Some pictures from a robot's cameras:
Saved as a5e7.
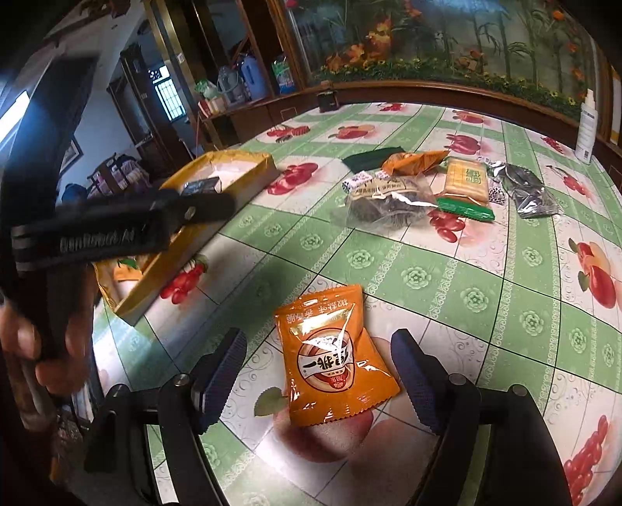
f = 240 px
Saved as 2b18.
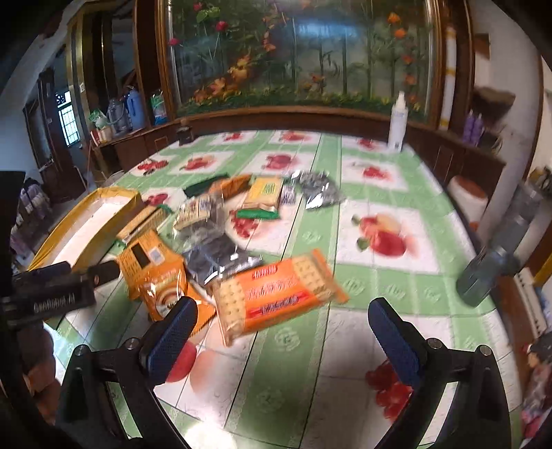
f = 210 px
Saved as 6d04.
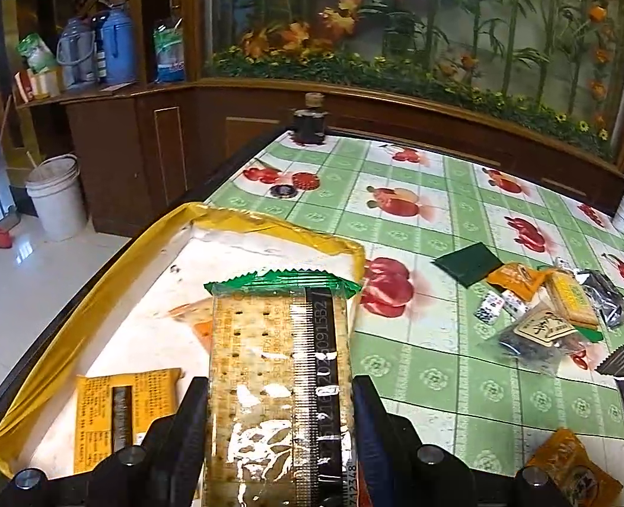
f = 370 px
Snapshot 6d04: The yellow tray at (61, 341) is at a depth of 0.20 m.
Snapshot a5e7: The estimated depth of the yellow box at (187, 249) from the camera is 0.25 m.
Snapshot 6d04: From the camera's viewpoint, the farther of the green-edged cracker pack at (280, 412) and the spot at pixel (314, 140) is the spot at pixel (314, 140).
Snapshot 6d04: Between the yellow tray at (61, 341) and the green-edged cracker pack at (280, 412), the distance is 0.19 m.
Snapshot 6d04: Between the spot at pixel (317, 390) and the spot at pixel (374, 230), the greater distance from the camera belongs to the spot at pixel (374, 230).
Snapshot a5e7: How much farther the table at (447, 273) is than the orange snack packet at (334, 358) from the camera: 0.03 m.
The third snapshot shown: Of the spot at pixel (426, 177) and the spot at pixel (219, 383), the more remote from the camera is the spot at pixel (426, 177).
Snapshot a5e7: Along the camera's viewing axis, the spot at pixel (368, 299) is 0.17 m out.
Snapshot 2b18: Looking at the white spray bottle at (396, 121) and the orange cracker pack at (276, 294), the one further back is the white spray bottle.
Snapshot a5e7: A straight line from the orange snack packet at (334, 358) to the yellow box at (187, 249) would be 0.21 m long.
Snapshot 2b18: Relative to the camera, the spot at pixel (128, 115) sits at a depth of 1.19 m.
